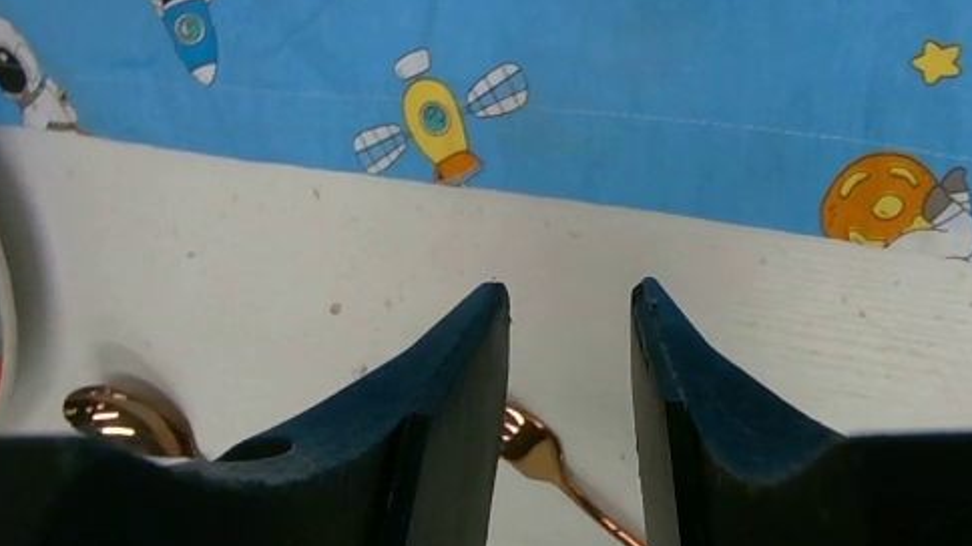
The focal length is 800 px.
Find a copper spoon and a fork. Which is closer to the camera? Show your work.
Copper spoon: pixel (135, 418), depth ≈ 34.1 cm
Fork: pixel (533, 446), depth ≈ 29.5 cm
Depths: 29.5 < 34.1
Answer: fork
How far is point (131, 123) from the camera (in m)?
0.312
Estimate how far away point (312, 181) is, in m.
0.294
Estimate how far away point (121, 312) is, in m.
0.346
